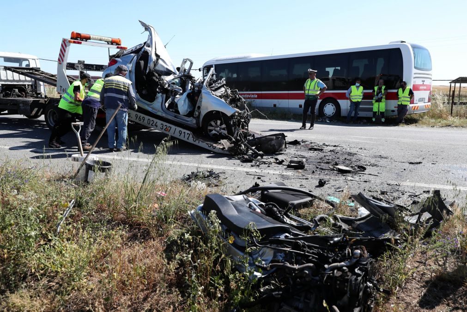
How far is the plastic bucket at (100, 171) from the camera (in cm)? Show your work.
Edge pixels: (84, 165), (112, 165)
Physical size: about 32.9 cm
Apparent size = 112 - 84 = 28 px
Focal length: about 370 px
Depth = focal length * physical size / apparent size = 370 * 32.9 / 28 = 434.8 cm
